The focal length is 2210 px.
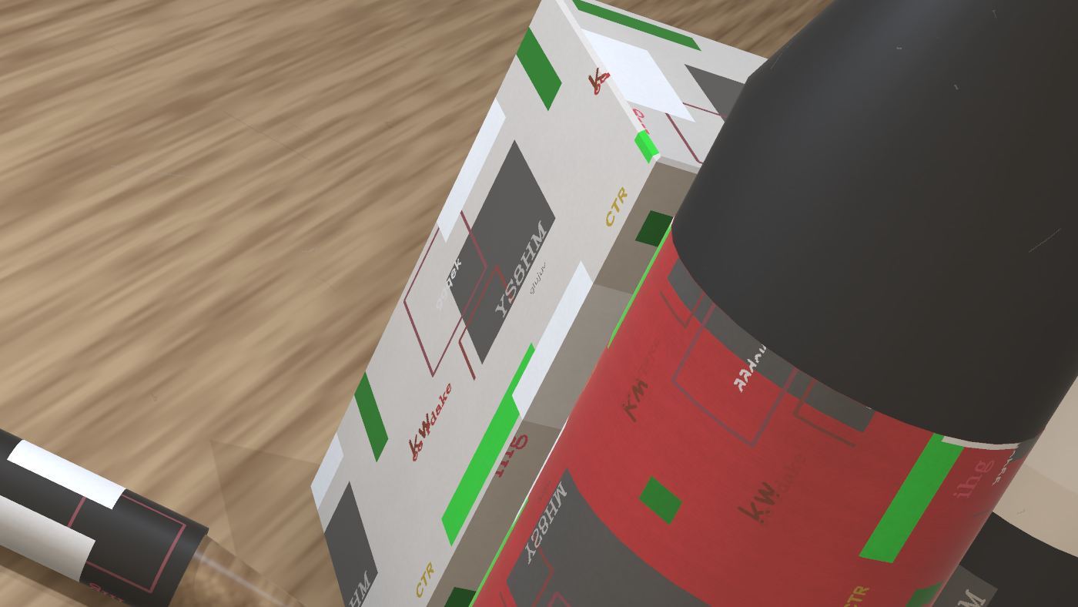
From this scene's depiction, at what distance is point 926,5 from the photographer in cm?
28.2

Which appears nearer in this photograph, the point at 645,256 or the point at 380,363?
the point at 645,256

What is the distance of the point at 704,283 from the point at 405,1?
0.429 meters

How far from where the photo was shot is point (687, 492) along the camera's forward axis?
29.9 centimetres

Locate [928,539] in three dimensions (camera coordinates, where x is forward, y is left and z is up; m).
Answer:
(0.301, -0.053, -0.032)

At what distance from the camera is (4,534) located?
37.0cm

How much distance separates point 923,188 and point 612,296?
0.266 ft

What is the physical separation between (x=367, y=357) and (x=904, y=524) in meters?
0.215

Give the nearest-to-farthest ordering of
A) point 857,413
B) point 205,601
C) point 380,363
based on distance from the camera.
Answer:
1. point 857,413
2. point 205,601
3. point 380,363

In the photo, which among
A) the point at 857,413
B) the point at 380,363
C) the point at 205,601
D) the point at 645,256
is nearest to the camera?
the point at 857,413

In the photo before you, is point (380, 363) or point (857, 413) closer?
point (857, 413)

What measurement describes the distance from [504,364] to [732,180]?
84 mm

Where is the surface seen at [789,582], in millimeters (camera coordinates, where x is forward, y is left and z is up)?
(299, -34, -38)

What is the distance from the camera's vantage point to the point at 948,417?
28.9cm

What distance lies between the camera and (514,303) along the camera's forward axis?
0.371 meters

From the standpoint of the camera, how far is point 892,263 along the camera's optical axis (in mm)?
280

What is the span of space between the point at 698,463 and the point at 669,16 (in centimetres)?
54.4

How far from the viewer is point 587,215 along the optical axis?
0.355m

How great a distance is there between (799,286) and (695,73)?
10.3cm

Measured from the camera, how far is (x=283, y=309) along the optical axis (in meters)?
0.495

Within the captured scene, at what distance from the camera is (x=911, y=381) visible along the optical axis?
11.24 inches

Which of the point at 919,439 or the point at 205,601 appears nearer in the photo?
the point at 919,439

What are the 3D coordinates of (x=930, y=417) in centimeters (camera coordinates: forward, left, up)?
(28.8, -5.1, -1.5)
